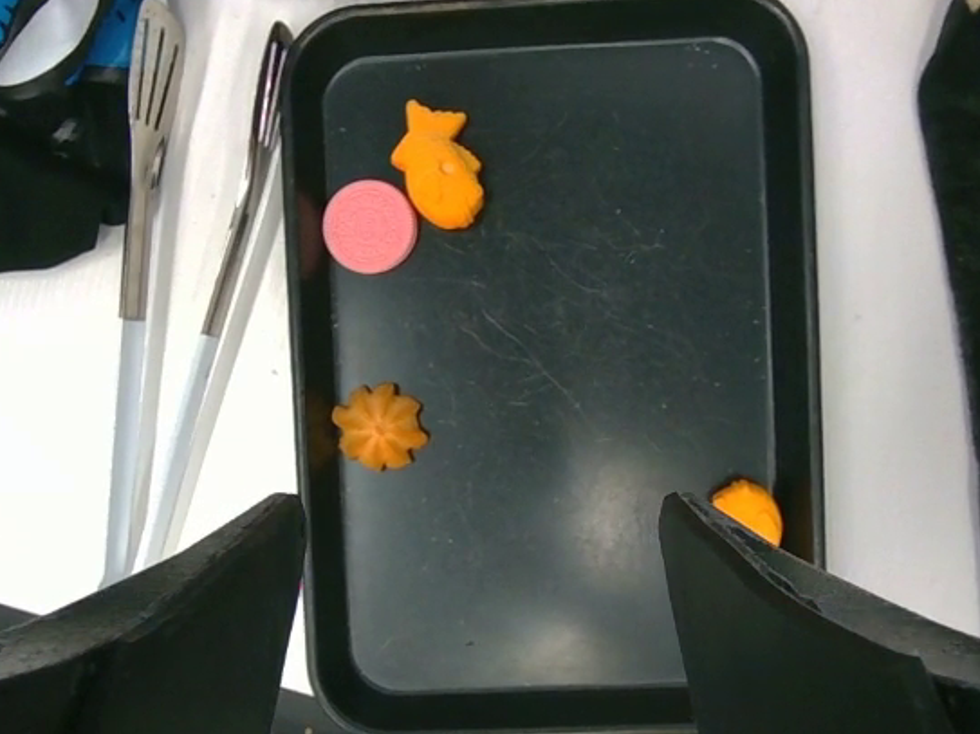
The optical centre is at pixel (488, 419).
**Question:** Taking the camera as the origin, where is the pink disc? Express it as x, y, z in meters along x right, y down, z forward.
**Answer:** (-0.058, -0.097, 0.374)

